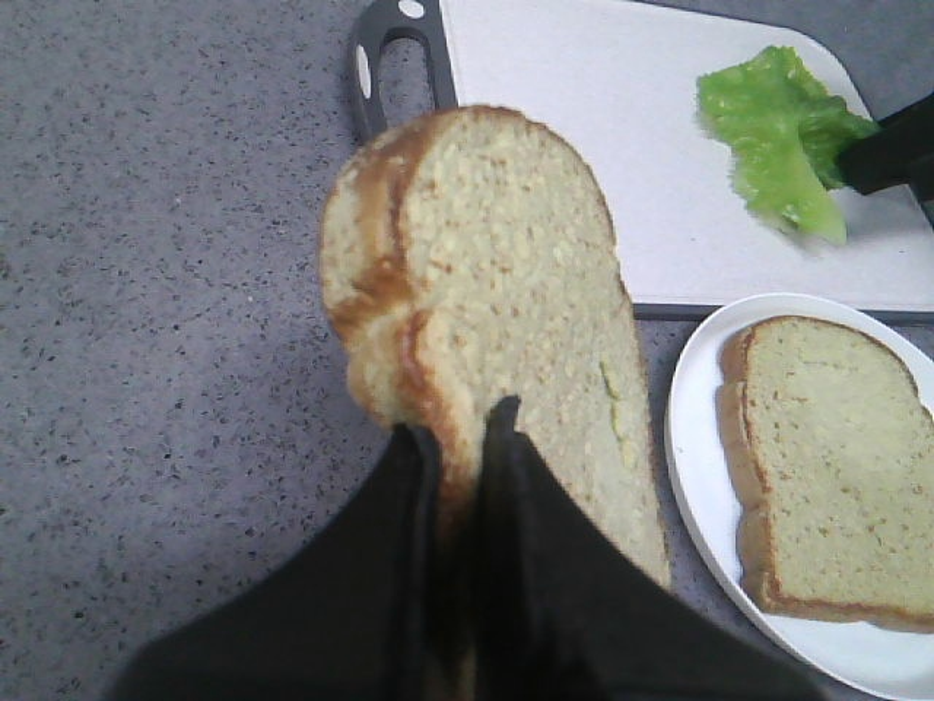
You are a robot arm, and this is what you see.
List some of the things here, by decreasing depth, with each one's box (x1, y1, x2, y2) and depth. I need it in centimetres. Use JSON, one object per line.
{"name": "white cutting board", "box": [441, 0, 934, 318], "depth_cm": 44.4}
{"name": "green lettuce leaf", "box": [698, 47, 879, 244], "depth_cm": 43.3}
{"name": "white plate", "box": [665, 294, 934, 701], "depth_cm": 29.3}

